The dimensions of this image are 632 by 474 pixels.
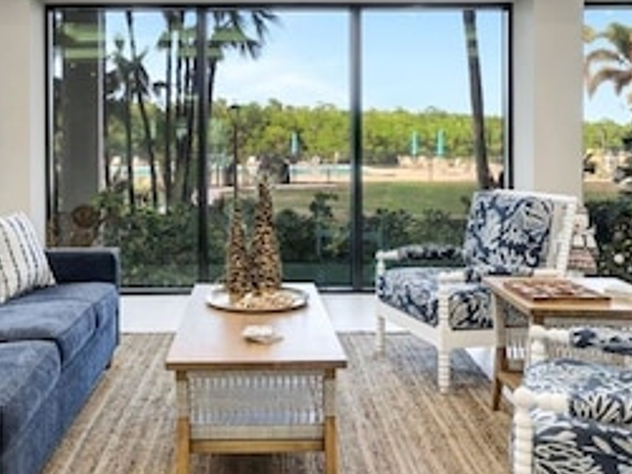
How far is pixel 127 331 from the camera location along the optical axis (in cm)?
589

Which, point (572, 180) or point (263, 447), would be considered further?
point (572, 180)

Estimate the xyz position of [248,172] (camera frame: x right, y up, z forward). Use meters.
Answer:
(-0.59, 0.56, 7.23)

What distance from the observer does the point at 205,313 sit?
3960mm

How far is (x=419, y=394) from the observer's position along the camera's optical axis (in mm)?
4595

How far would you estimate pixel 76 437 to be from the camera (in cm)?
385

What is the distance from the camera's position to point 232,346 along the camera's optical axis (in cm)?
334

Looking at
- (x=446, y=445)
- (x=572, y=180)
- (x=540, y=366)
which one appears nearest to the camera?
(x=540, y=366)

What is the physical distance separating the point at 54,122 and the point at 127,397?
336 cm

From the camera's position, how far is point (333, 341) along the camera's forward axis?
11.2 ft

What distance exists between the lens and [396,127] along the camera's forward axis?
7.27 meters

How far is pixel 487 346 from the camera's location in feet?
15.5

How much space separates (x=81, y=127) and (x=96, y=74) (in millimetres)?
469

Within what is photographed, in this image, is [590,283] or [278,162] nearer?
[590,283]

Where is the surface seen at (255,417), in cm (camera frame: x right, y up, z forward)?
(-24, -66, 328)

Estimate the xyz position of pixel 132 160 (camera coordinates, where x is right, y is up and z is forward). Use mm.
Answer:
(-1574, 661, 7110)

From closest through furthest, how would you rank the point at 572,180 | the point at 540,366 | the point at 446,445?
1. the point at 540,366
2. the point at 446,445
3. the point at 572,180

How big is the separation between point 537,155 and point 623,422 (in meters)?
4.49

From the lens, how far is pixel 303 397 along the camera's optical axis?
3.41m

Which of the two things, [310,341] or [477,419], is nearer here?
[310,341]

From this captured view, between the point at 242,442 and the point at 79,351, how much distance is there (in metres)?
1.09

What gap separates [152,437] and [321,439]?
1.00 metres

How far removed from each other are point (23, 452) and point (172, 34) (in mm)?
4721
